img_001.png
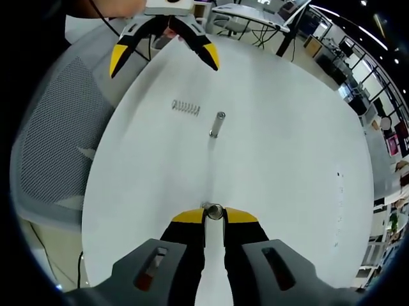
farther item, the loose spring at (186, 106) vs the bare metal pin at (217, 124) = The loose spring.
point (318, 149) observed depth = 268 millimetres.
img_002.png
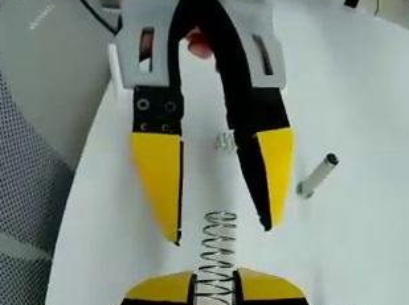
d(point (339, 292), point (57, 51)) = 348 millimetres.
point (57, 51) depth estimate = 244 millimetres.
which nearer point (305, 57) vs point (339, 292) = Point (339, 292).
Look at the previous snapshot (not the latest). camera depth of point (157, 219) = 167 millimetres.
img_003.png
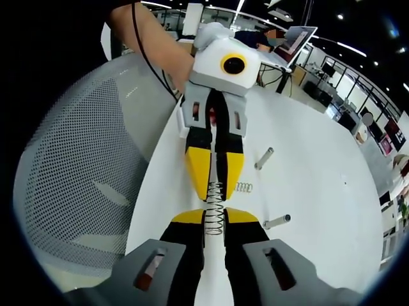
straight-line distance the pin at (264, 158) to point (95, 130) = 291 millimetres.
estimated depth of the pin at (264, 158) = 236 millimetres.
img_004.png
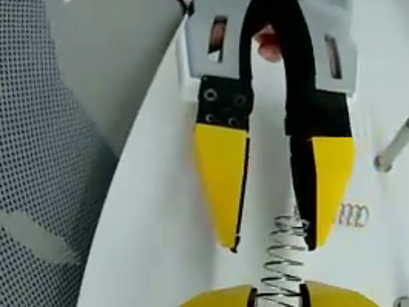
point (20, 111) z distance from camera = 202 millimetres.
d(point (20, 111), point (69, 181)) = 66 millimetres.
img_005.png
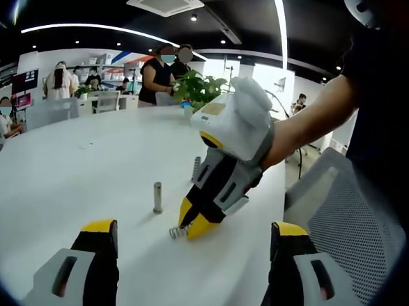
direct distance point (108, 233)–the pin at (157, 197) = 140 millimetres.
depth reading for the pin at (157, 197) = 207 millimetres.
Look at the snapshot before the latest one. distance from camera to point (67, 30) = 234 millimetres.
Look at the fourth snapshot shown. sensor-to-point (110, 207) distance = 224 millimetres.
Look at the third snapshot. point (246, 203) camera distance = 212 millimetres.
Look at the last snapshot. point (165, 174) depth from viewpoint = 328 millimetres.
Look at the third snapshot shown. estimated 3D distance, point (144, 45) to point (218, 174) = 255 millimetres.
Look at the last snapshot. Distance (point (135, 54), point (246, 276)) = 6010 millimetres.
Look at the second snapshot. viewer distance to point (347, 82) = 350 millimetres.
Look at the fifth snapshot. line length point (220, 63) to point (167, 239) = 6139 millimetres.
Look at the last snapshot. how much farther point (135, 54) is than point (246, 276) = 3909 millimetres.
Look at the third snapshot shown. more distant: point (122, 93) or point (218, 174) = Point (122, 93).
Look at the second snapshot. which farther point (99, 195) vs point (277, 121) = Point (99, 195).
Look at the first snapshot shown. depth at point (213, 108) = 252 millimetres.
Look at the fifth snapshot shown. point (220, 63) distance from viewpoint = 5053 millimetres.
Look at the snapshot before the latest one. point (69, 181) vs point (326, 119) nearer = Point (326, 119).
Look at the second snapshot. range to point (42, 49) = 226 millimetres.
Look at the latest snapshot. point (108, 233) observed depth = 69 millimetres.
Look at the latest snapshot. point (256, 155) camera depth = 149 millimetres.
